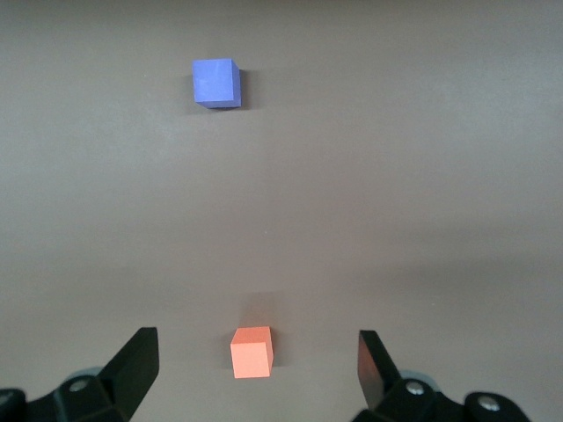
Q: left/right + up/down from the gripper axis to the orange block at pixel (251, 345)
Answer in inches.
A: 1.6 in to the left / 8.2 in down
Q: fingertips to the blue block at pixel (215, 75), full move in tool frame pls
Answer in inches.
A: 3.4 in to the left / 8.7 in up / 14.4 in forward
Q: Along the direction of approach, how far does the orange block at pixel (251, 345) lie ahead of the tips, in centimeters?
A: Approx. 38.2 cm
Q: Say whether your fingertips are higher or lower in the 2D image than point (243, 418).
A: Higher
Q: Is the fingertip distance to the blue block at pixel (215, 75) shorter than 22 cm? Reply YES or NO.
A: NO
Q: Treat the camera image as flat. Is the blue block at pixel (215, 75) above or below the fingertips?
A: Above
